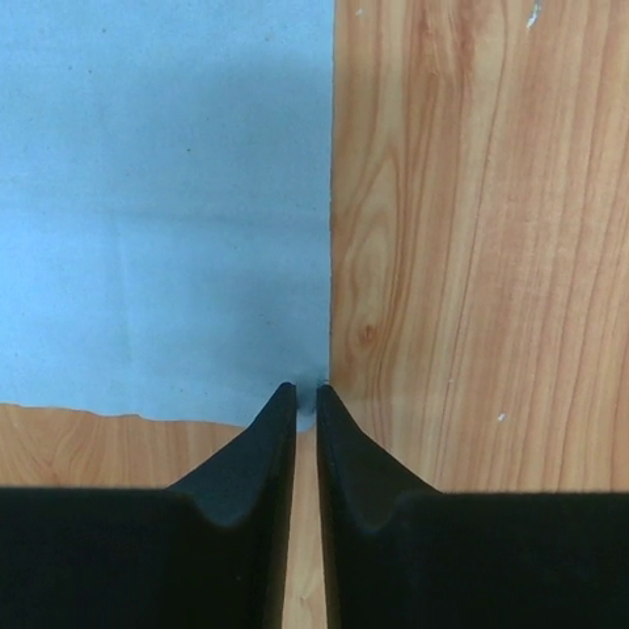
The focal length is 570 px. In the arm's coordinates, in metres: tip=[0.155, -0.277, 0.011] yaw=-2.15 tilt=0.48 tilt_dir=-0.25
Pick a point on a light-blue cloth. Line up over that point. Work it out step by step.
Light-blue cloth: at (66, 151)
Spot straight below the gripper: (305, 385)
Error right in the picture ~ -0.058 m
Error up in the picture ~ 0.059 m
Picture right, in the arm's axes = (cos(yaw), sin(yaw)) = (cos(-2.15), sin(-2.15)) = (-0.547, -0.837)
Picture up, in the arm's axes = (-sin(yaw), cos(yaw)) = (0.837, -0.547)
Move = error right * picture right + error up * picture up = -0.058 * (-0.547, -0.837) + 0.059 * (0.837, -0.547) = (0.081, 0.016) m
Goal = tip + move = (0.155, -0.277) + (0.081, 0.016) = (0.236, -0.261) m
Distance to move = sqrt(0.081**2 + 0.016**2) = 0.083 m
Lined up already (within 0.02 m)? 0.083 >= 0.02, so no
